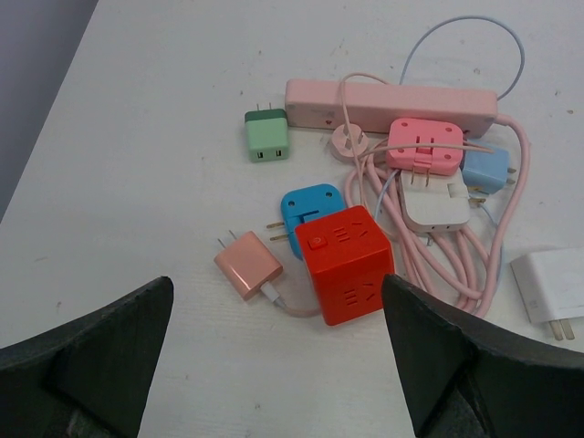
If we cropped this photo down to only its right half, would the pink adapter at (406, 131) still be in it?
Yes.
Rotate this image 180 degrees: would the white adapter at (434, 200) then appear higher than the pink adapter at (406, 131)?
Yes.
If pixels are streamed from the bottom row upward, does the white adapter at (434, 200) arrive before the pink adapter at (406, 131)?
Yes.
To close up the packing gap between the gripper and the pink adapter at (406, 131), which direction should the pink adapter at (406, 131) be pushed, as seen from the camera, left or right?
Left.
